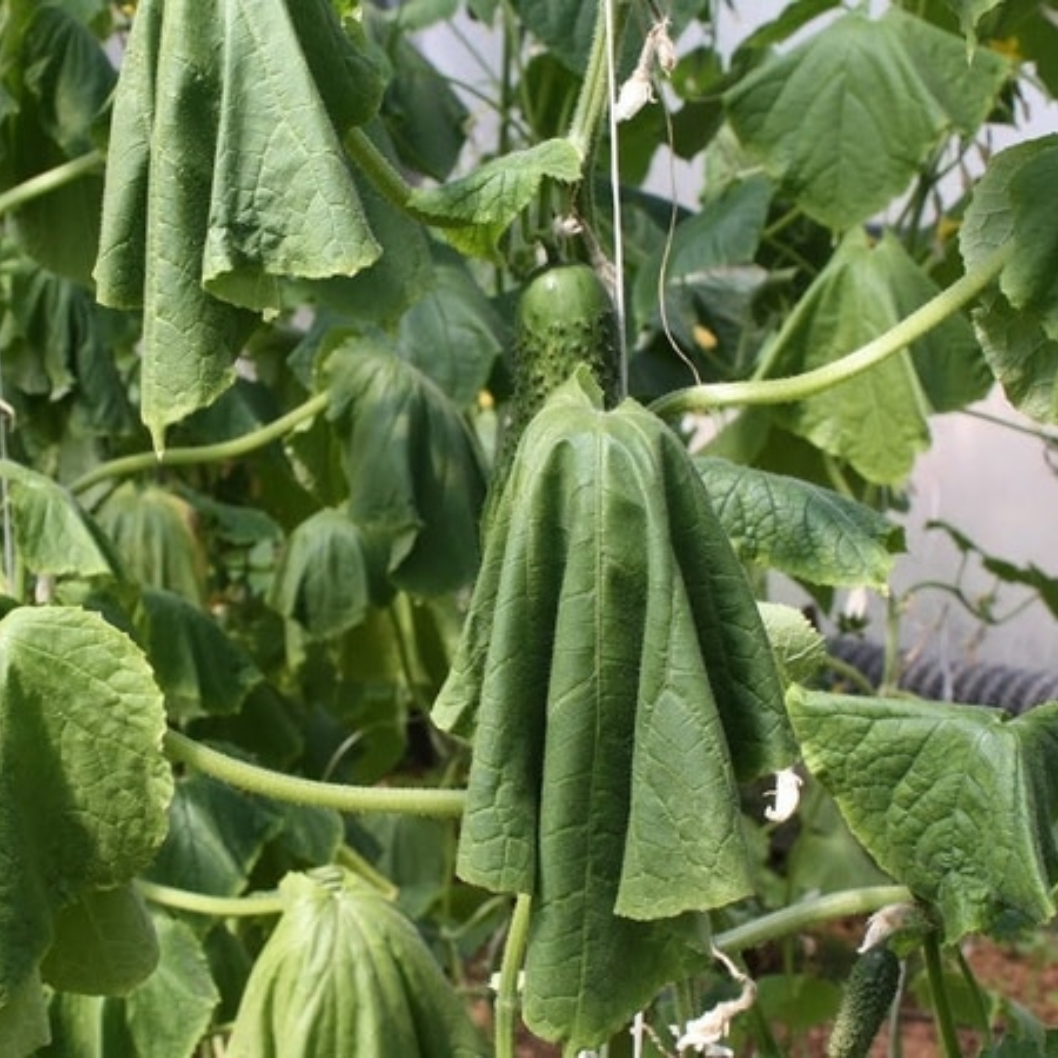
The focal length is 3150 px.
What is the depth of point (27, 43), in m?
1.456
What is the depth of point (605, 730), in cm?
93.2
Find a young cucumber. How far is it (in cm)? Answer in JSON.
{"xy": [558, 344], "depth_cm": 101.9}
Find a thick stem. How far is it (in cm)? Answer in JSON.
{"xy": [840, 365], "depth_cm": 102.7}
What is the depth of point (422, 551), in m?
1.477
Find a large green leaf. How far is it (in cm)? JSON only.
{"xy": [607, 711], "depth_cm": 93.2}
